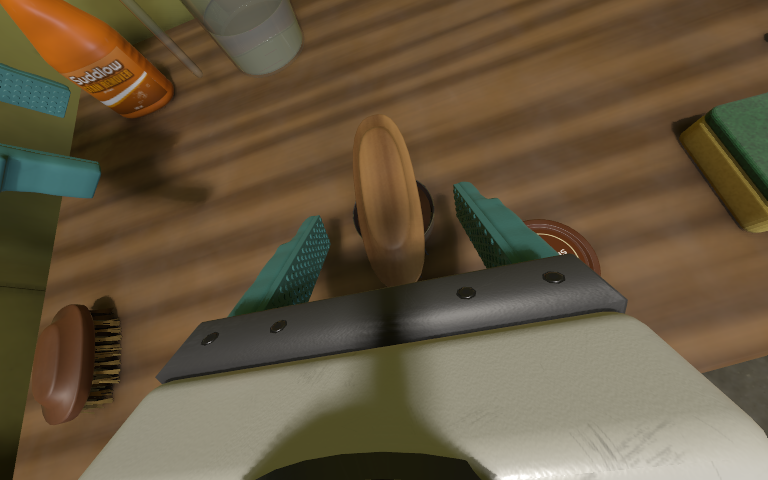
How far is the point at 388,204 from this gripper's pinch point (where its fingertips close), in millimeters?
9

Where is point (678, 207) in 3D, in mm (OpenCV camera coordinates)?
(234, -26, 216)

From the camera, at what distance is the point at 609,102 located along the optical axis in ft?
0.84

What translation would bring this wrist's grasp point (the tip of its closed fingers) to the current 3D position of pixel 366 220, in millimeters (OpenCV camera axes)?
(-15, 3, 8)

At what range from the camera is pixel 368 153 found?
0.672 ft

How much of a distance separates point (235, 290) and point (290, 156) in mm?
153

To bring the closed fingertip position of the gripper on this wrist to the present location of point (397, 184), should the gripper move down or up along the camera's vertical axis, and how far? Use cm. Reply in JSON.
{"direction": "up", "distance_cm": 2.3}

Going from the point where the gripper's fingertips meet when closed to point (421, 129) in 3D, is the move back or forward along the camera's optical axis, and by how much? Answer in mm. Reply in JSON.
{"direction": "forward", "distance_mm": 99}

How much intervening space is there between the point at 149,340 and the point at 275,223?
16.3 centimetres

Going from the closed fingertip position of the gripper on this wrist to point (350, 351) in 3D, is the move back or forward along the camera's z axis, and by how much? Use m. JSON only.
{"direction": "back", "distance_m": 0.122}

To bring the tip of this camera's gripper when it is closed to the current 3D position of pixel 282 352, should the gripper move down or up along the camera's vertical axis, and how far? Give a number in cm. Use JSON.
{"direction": "down", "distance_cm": 4.3}

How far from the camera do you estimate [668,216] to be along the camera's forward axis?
0.706ft

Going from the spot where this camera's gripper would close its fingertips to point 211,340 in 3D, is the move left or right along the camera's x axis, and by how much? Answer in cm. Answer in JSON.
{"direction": "left", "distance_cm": 5.1}

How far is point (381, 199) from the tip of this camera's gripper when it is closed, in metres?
0.01

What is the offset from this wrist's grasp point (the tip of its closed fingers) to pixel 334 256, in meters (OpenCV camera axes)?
(-0.050, 0.032, 0.071)

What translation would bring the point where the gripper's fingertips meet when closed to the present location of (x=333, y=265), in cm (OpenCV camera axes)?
(-5.0, 4.0, 6.8)

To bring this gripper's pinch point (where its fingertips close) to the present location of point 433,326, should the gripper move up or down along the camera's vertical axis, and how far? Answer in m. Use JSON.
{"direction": "down", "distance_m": 0.036}

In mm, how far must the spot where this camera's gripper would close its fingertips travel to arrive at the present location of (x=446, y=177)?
105

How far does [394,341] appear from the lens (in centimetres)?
6.1

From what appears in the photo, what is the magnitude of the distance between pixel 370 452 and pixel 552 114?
316mm
